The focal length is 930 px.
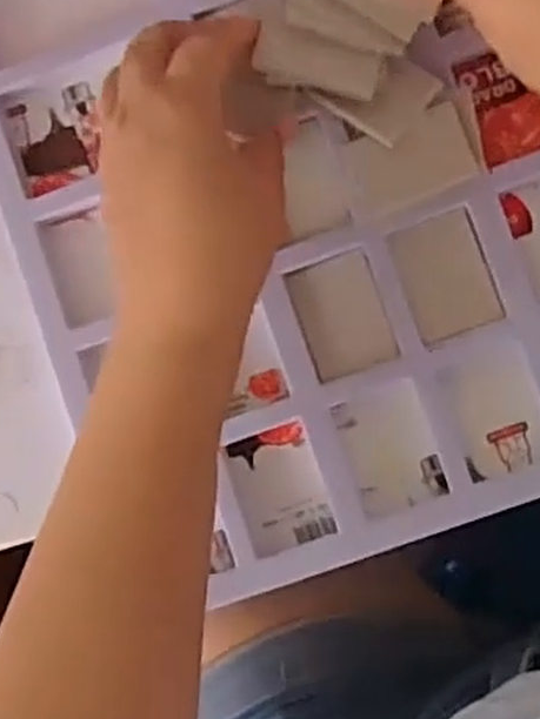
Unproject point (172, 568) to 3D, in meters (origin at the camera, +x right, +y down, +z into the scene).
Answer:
(-0.033, 0.072, 0.323)

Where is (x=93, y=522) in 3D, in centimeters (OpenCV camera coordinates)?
(-5.9, 5.5, 31.8)

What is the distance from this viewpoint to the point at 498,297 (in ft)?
1.349

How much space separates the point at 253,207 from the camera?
0.359 metres

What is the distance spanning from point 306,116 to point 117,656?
0.824 ft

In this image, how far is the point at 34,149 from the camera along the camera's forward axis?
0.472 metres

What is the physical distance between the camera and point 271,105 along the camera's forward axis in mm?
405

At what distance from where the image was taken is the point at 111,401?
13.04 inches

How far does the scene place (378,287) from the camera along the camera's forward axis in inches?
16.68

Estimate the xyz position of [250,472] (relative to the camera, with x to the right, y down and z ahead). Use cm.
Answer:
(-0.9, 5.4, 44.3)

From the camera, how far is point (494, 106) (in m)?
0.423

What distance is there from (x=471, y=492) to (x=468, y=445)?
0.022 meters

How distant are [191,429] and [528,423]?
6.44 inches

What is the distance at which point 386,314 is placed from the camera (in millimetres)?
420

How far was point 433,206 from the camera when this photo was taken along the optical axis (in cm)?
41.9

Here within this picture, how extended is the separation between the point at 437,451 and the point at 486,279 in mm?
81

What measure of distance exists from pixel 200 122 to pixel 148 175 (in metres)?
0.028
